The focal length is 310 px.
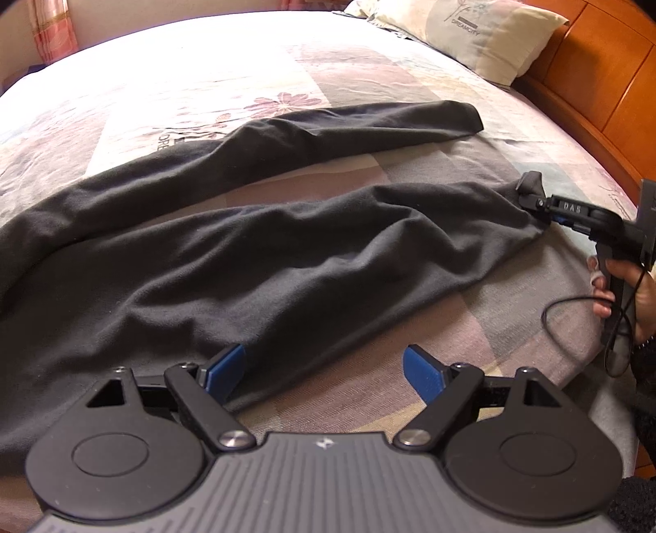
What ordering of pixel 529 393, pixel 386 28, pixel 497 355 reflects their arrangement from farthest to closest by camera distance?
pixel 386 28, pixel 497 355, pixel 529 393

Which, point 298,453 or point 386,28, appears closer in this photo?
point 298,453

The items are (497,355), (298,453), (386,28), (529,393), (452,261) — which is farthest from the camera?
(386,28)

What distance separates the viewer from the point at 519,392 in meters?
0.074

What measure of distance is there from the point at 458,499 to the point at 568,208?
1.082 feet

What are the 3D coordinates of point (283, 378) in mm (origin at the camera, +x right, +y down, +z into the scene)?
(-26, 64, 185)

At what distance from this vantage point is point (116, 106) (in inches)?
14.46

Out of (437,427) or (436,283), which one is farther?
(436,283)

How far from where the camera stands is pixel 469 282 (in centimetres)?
24.2

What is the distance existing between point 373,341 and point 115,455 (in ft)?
0.603

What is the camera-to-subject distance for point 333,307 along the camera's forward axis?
0.697 feet

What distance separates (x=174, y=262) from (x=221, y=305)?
52 mm

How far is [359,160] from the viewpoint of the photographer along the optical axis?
32.7cm

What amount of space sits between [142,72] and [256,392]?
0.674 meters

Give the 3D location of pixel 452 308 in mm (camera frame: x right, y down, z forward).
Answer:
(104, 26, 234)

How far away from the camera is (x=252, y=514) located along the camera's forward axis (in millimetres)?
39

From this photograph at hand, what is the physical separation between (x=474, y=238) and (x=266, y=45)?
0.661 m

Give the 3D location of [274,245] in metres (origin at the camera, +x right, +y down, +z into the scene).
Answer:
(-0.038, -0.024, 0.230)

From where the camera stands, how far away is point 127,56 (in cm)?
54.9

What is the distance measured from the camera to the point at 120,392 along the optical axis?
79 mm

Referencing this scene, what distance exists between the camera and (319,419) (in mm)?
179

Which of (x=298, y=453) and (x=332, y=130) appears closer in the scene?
(x=298, y=453)

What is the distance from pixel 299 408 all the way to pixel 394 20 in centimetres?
127.0
